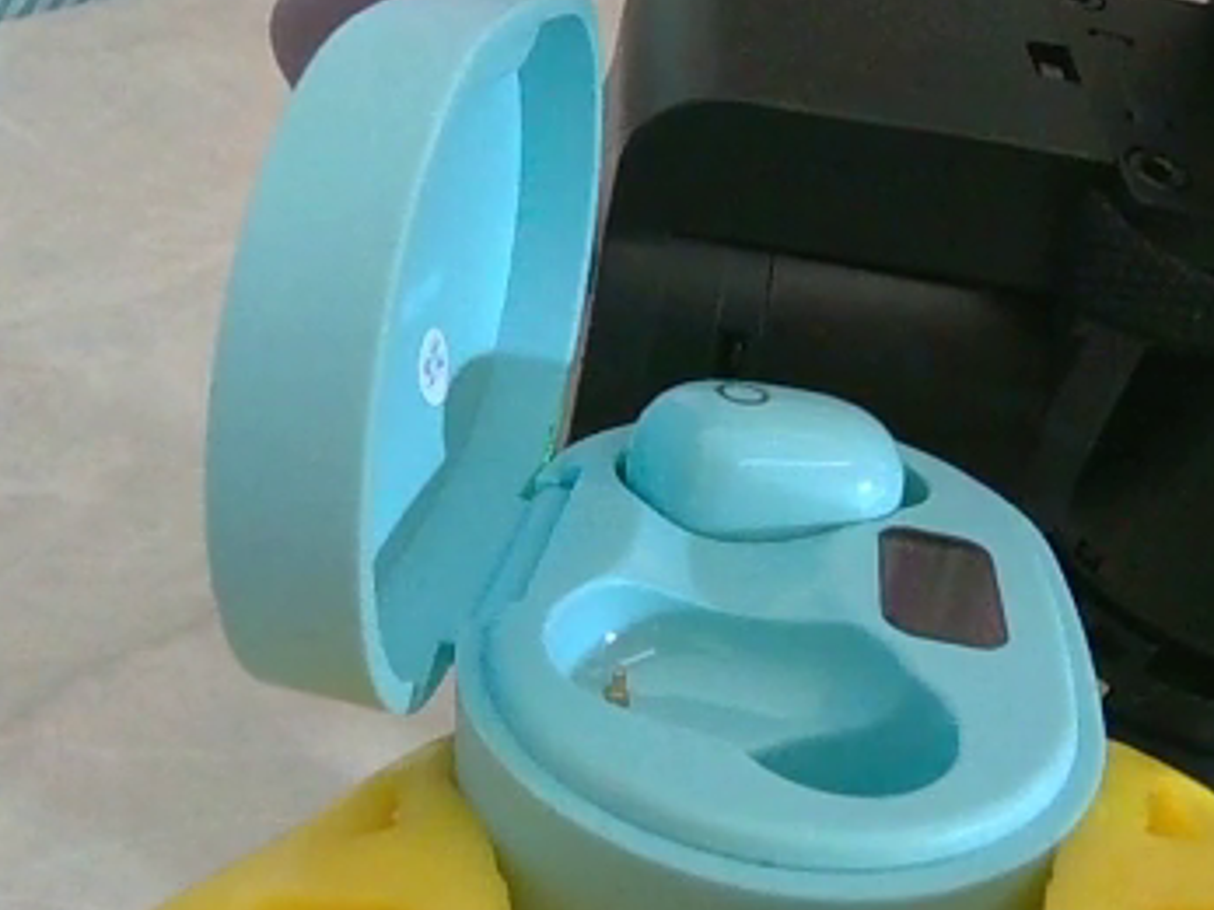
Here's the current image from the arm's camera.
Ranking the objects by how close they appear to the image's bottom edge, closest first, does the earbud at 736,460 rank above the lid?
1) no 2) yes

2)

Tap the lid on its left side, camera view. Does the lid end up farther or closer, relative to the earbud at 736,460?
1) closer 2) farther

1)

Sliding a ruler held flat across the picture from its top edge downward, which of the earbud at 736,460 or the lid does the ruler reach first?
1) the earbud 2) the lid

2)

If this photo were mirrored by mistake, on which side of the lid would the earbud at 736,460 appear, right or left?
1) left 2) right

1)

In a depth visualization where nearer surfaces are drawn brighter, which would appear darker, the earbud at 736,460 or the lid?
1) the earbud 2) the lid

1)

